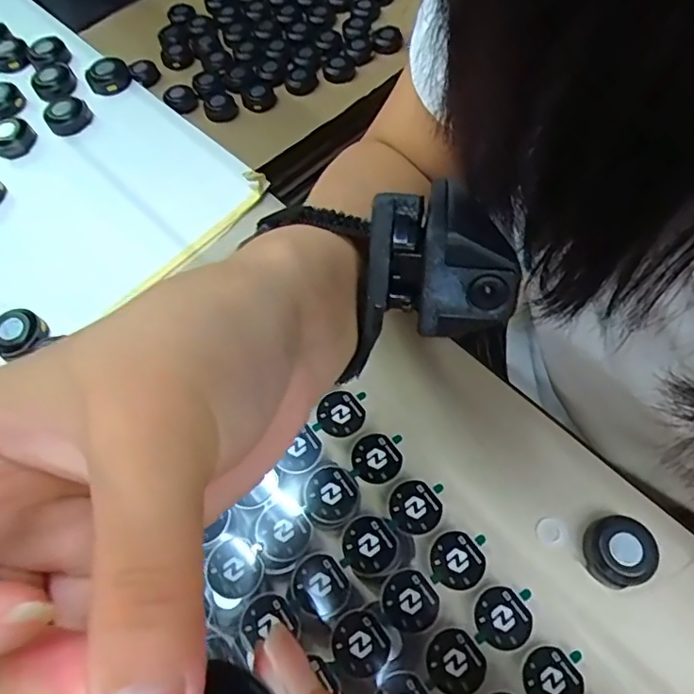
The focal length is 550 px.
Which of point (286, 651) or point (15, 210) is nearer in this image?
point (286, 651)

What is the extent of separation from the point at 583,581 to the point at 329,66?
1.610ft

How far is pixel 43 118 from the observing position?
40.2cm

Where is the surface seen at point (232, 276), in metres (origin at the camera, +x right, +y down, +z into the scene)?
(-0.025, -0.015, 0.120)

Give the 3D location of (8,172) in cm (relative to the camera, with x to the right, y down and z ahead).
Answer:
(-24.0, -12.4, 39.1)

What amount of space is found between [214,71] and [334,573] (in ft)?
1.618

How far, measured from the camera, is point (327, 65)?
53.7 cm

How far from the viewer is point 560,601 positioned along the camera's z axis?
0.803ft

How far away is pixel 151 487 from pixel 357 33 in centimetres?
57.8

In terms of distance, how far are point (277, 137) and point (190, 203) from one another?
139 millimetres

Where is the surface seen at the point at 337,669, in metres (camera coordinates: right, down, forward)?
(-0.004, 0.135, 0.230)

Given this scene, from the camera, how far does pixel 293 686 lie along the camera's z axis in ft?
0.318

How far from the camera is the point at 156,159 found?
0.390m

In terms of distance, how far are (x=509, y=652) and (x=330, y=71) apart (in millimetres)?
508

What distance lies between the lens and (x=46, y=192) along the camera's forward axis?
38.1cm

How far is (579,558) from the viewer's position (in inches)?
10.03

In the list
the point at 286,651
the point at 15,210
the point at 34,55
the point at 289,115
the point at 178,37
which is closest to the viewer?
the point at 286,651

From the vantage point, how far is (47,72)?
421mm

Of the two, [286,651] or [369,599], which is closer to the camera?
[286,651]

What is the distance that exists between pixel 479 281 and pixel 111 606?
0.380ft

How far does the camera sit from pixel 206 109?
20.70 inches

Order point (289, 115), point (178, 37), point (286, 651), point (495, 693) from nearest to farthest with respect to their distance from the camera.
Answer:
point (286, 651), point (495, 693), point (289, 115), point (178, 37)

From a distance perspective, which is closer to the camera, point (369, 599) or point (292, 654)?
point (292, 654)
